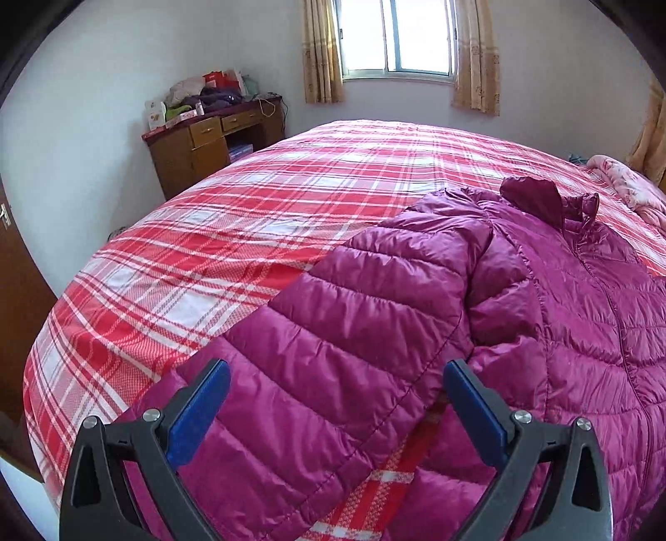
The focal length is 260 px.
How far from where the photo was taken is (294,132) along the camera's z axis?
2.102 m

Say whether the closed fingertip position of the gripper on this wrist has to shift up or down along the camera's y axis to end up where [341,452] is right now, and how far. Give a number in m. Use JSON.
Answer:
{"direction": "down", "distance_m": 0.057}

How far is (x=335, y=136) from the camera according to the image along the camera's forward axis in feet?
2.583

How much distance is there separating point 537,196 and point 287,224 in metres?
0.366

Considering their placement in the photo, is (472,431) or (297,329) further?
(297,329)

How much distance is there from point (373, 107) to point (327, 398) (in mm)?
2243

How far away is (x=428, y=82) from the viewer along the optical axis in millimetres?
1421

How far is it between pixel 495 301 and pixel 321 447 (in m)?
0.152

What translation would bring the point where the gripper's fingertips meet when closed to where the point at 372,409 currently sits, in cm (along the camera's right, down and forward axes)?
(2.2, 3.6, 0.7)

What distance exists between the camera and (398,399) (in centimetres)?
13.9

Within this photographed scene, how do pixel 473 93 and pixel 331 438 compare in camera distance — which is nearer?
pixel 331 438

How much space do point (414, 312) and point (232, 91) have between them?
2.375m

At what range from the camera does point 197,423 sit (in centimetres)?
7.5

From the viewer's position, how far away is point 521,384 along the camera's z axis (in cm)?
11.5

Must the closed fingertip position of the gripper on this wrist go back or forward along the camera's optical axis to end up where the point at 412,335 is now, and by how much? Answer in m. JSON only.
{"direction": "forward", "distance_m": 0.029}

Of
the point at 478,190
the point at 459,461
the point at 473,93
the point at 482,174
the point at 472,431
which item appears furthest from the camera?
the point at 473,93

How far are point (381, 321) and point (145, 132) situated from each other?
2.184m

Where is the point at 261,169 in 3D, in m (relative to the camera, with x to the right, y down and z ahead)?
(-0.173, -0.276, 0.540)

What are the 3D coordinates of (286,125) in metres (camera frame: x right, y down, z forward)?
(-0.466, -1.548, 2.074)

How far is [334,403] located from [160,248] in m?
0.329

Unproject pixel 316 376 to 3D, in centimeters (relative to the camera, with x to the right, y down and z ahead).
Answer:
(-1.2, 5.6, 15.5)

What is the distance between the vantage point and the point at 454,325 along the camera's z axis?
0.517 ft

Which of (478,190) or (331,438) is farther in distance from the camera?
(478,190)

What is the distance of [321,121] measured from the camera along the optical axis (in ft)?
6.393

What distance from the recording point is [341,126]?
3.292 ft

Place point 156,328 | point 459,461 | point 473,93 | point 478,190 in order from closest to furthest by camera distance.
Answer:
point 459,461
point 156,328
point 478,190
point 473,93

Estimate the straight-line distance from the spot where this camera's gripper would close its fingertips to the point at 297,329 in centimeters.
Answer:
6.0
